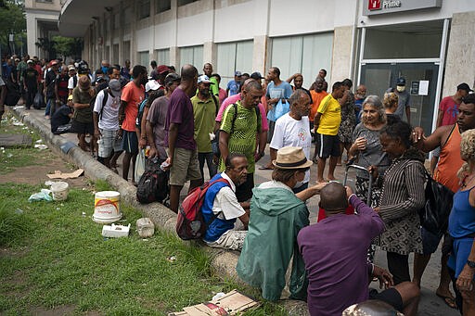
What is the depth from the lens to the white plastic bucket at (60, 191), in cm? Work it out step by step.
Edges: (59, 181), (59, 201)
Real size parallel to the image plane ≈ 28.5 cm
Size in pixels = 201 − 181 = 20 px
Focal length ≈ 450 px
Depth = focal length × real size ÷ size in pixels = 450 × 28.5 ÷ 20 = 641.2 cm
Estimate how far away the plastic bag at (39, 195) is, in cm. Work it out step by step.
Edges: (28, 198), (52, 198)
Real size parallel to the image plane ≈ 35.0 cm
Size in pixels = 52 − 28 = 24 px
Depth = focal length × real size ÷ size in pixels = 450 × 35.0 ÷ 24 = 656.2 cm
